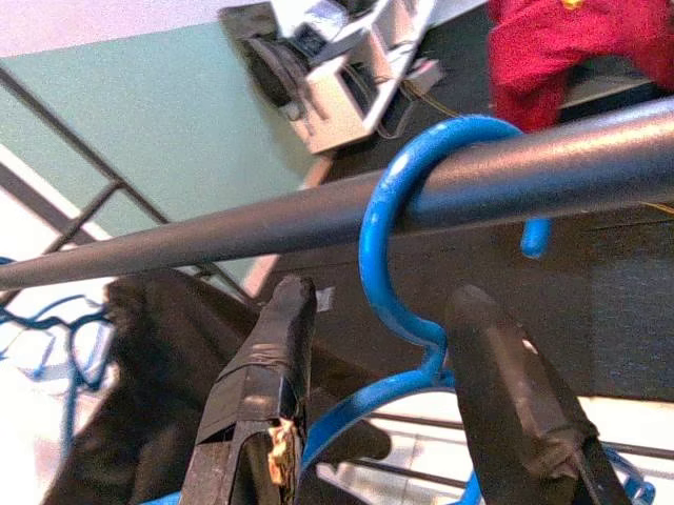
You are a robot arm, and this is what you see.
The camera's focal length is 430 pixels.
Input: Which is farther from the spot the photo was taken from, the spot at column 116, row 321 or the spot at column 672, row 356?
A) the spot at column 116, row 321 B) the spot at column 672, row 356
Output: B) the spot at column 672, row 356
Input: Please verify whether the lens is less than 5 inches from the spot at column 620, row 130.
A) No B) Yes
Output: B) Yes
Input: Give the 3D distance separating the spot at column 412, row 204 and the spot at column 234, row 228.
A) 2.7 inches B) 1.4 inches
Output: A) 2.7 inches
